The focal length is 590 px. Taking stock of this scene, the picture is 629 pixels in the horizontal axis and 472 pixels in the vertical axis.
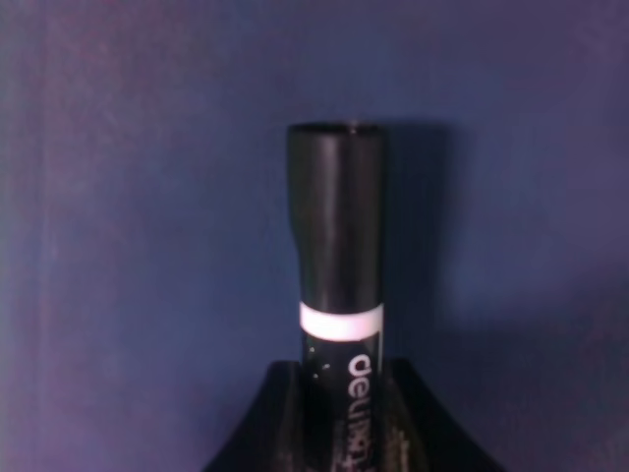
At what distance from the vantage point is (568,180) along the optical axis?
142 mm

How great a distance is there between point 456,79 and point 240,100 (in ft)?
0.166

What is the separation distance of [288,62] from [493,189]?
0.188 feet

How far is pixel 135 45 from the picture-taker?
0.446ft

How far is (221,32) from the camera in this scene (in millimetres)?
138

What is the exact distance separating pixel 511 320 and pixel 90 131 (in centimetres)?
11.2

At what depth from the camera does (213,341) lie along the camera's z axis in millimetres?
149

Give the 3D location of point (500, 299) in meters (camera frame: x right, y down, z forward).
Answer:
(0.047, 0.015, 0.149)

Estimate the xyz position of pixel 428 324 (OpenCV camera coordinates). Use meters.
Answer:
(0.029, 0.021, 0.148)

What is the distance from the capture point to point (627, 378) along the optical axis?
0.492ft

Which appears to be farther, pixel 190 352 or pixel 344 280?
pixel 190 352

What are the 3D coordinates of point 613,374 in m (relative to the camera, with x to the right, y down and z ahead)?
(0.076, 0.034, 0.150)

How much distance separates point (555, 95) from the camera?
0.138 m

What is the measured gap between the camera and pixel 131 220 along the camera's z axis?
0.143m

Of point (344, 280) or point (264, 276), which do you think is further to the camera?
point (264, 276)

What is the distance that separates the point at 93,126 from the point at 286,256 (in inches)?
2.13

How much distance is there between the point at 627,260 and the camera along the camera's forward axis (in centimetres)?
14.6

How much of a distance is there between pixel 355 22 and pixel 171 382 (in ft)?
0.324

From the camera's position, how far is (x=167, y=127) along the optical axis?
0.139 metres

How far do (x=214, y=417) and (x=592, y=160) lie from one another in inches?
4.42
